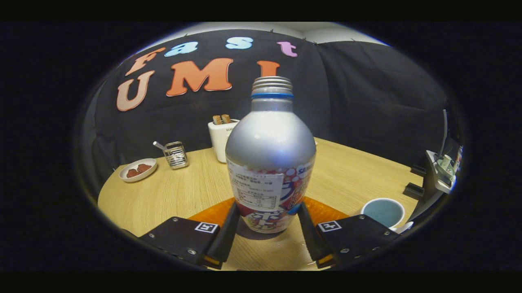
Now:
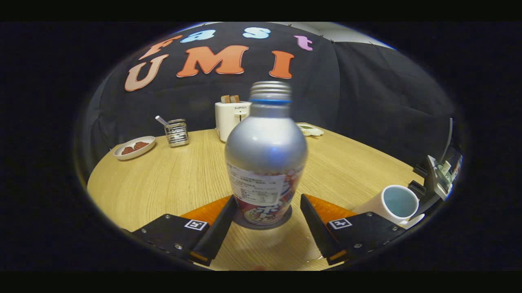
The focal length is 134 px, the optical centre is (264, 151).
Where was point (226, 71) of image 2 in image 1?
[214, 88]
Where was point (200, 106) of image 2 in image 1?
[194, 127]
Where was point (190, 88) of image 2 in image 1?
[182, 107]
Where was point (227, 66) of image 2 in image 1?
[215, 83]
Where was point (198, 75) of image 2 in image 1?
[188, 93]
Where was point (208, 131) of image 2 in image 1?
[205, 151]
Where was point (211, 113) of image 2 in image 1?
[205, 134]
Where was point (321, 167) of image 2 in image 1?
[314, 179]
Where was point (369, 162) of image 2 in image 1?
[362, 168]
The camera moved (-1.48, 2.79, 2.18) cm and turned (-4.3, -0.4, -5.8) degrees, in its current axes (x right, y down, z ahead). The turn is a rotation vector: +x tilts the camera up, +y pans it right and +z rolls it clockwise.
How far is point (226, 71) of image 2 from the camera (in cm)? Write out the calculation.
In image 1: (214, 88)
Lens distortion: too large to triangulate
Depth ~ 50.5 cm
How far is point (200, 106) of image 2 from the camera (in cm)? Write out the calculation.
In image 1: (194, 127)
Lens distortion: too large to triangulate
Depth ~ 56.1 cm
